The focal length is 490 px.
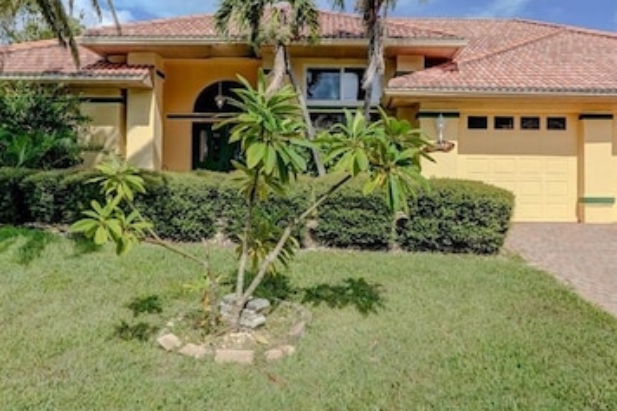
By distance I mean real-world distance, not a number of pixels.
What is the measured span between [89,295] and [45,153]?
7492 mm

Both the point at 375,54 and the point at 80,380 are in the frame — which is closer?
the point at 80,380

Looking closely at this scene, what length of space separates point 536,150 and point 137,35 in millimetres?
11483

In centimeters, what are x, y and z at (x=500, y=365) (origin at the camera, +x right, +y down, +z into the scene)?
(174, 142, 431)

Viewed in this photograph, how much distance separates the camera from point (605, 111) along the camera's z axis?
41.1 ft

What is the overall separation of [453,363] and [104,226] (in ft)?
11.0

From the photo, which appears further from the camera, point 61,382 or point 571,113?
point 571,113

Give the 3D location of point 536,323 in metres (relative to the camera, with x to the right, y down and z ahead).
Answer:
(2.59, 1.32, 5.35)

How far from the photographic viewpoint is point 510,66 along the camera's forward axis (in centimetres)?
1365

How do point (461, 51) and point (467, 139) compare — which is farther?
point (461, 51)

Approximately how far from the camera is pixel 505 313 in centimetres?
570

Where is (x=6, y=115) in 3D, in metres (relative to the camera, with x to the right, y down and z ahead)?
(-7.35, -2.25, 12.44)

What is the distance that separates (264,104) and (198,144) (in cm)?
1207

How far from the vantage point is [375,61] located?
11.7 m

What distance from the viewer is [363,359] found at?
4504 millimetres

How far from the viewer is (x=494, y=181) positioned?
42.7ft

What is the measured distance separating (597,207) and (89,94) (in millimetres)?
14479

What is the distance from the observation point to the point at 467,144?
13041 millimetres

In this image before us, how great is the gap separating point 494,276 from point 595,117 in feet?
26.2

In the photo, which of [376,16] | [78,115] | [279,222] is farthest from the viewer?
[78,115]

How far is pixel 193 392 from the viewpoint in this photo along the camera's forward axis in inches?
156

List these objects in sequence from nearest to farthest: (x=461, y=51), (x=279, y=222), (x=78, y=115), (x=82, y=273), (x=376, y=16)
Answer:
1. (x=82, y=273)
2. (x=279, y=222)
3. (x=376, y=16)
4. (x=78, y=115)
5. (x=461, y=51)

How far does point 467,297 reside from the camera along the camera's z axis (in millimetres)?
6256
